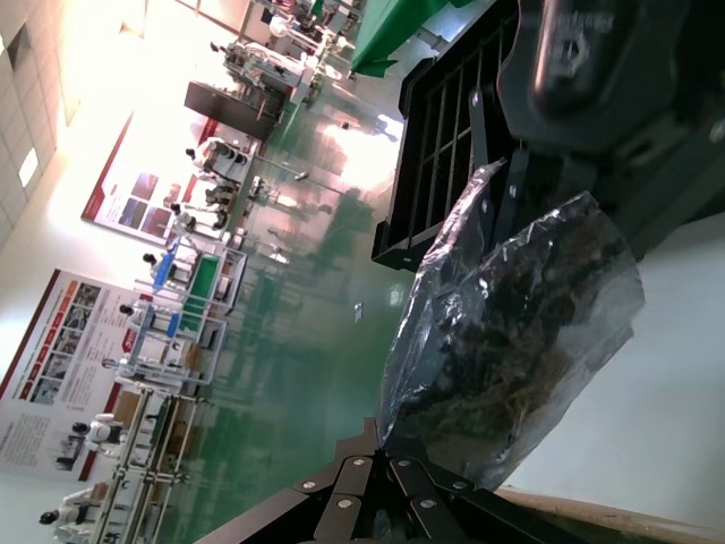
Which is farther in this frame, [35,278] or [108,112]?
[108,112]

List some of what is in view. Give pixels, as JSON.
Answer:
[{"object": "bag", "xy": [510, 341]}]

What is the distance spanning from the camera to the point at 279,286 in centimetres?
502.4

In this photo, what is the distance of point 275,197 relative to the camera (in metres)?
6.563

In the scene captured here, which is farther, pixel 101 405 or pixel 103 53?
pixel 103 53

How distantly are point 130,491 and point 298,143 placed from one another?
16.944ft

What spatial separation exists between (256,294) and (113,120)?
4072mm

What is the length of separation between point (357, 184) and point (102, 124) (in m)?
5.554

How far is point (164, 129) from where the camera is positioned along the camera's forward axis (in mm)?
7451

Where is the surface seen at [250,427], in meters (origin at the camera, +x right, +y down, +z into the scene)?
(-1.054, 1.532, 4.300)

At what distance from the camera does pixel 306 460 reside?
3035mm

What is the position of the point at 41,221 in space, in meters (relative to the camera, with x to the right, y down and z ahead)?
(-4.748, -0.720, 6.562)

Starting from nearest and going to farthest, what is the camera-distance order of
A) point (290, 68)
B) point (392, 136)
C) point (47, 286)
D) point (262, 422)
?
point (392, 136), point (262, 422), point (290, 68), point (47, 286)

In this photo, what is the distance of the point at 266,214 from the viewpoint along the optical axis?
678.4cm

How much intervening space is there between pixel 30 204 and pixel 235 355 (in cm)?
394.5

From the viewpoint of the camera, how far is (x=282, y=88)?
672.5 cm

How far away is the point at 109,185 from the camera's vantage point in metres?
7.010

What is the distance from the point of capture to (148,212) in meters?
7.150
